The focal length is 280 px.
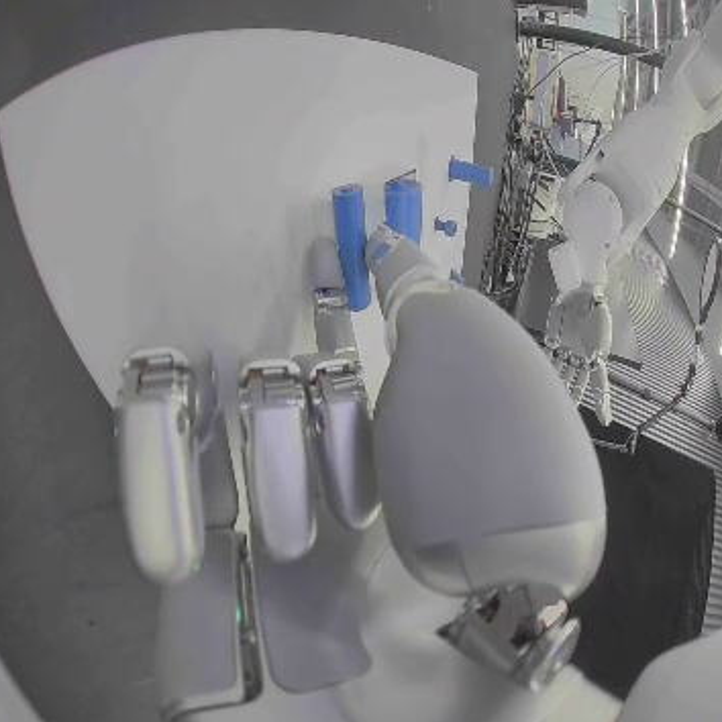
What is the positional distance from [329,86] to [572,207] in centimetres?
30.4

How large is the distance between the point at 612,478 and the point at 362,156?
4.077 ft

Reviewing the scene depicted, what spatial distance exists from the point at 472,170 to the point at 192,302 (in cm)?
23.3

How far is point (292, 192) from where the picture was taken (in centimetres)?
11.4

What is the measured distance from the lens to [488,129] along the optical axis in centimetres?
33.4

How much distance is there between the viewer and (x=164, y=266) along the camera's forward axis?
0.08 meters

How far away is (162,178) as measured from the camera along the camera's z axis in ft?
0.23

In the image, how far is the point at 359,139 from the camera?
0.13m

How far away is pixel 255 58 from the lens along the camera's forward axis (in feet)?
0.25

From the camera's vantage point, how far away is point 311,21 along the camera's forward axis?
8.6 centimetres

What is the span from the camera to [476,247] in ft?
1.47

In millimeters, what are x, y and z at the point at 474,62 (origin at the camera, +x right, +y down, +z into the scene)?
(131, -286, 230)

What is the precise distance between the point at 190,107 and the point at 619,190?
1.418 ft

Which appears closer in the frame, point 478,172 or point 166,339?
point 166,339

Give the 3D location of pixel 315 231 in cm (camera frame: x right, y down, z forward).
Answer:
(-2.4, -5.2, 13.2)

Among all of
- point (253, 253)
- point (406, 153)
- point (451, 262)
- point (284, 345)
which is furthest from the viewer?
point (451, 262)

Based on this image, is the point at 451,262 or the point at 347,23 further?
the point at 451,262

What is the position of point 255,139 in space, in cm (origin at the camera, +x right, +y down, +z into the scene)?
(-4.4, -6.9, 9.1)

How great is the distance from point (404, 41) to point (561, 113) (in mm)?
973

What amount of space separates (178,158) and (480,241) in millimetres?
505

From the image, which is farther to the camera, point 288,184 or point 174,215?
point 288,184

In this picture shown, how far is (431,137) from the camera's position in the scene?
194 mm

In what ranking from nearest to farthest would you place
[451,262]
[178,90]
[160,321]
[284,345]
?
[178,90] < [160,321] < [284,345] < [451,262]
